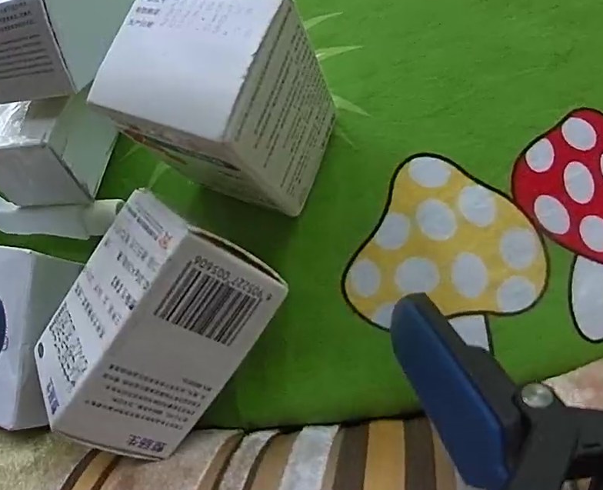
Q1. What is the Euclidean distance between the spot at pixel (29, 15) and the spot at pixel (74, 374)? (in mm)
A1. Roughly 102 millimeters in a straight line.

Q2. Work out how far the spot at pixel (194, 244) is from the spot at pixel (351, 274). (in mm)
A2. Close to 58 millimeters.

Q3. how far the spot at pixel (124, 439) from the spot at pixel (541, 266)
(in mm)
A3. Just about 132 millimeters.

